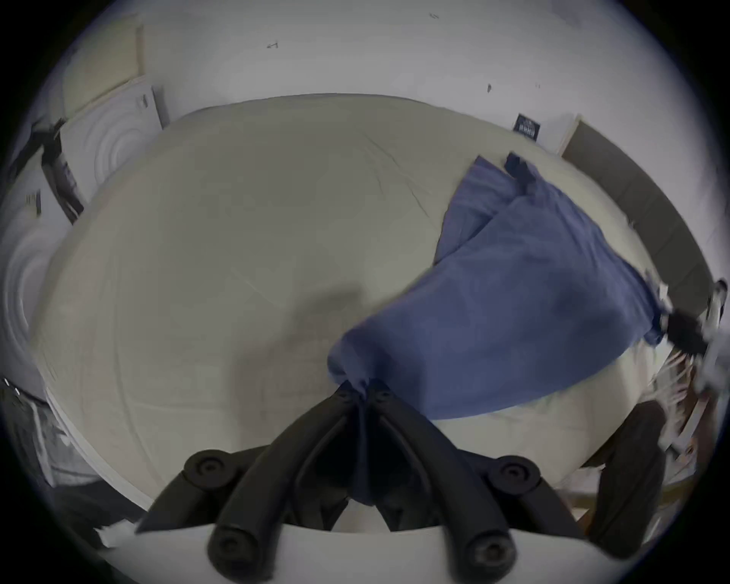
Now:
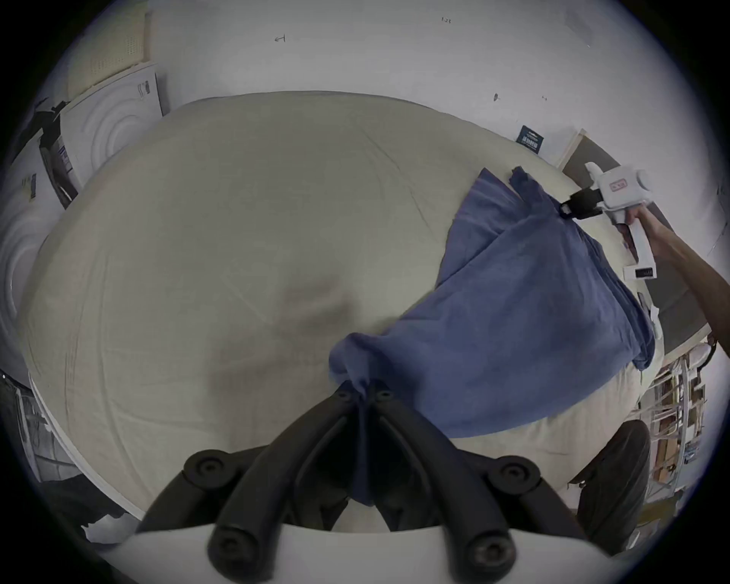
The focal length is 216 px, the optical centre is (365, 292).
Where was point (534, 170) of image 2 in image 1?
[530, 155]
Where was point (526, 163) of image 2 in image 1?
[521, 148]
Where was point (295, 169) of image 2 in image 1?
[297, 170]
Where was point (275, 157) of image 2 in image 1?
[277, 160]
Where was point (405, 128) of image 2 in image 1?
[400, 124]
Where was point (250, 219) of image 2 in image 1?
[257, 217]
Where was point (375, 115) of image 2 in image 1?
[371, 114]
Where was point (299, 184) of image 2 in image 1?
[301, 183]
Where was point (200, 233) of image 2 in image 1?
[210, 233]
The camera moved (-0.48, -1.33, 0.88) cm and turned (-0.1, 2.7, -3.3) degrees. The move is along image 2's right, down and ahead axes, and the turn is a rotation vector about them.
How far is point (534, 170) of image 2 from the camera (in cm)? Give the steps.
Match in image 1: (530, 155)
Lens distortion: too large to triangulate
Depth: about 49.2 cm
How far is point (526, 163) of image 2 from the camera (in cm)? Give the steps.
Match in image 1: (521, 148)
Lens distortion: too large to triangulate
Depth: about 51.9 cm
